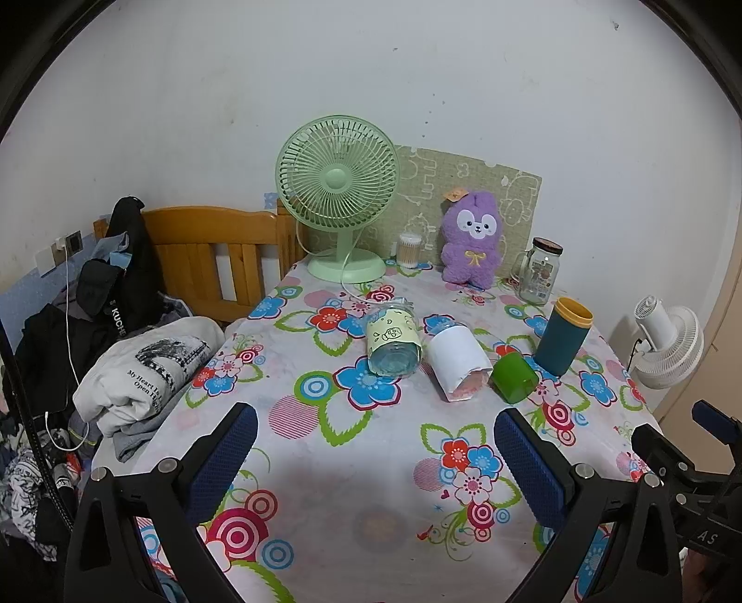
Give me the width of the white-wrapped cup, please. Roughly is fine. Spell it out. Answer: Six centimetres
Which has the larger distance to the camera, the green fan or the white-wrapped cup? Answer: The green fan
